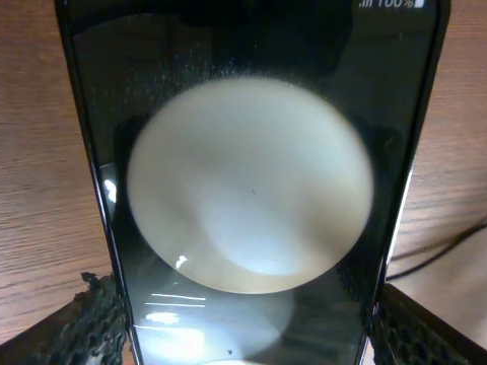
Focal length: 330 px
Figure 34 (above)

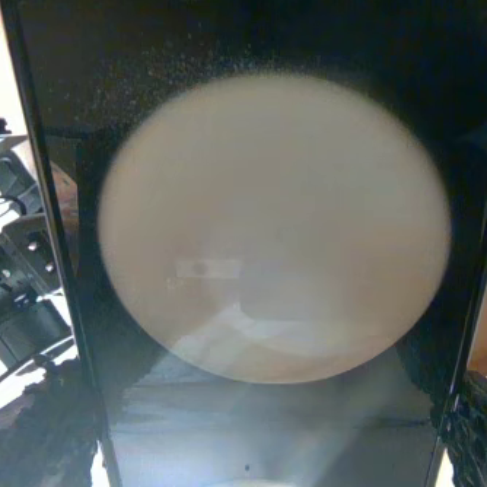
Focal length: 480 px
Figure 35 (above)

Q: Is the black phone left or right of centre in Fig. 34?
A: right
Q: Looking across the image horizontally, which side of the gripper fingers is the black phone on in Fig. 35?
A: right
